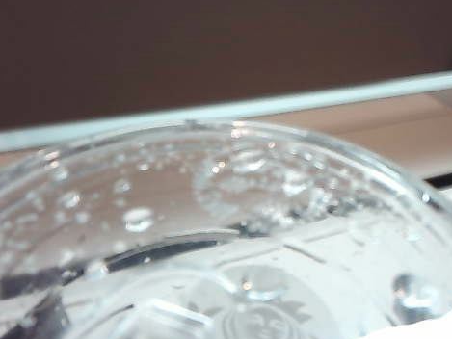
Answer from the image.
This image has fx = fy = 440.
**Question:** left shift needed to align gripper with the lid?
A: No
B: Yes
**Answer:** B

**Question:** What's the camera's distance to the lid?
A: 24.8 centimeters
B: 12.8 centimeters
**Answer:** A

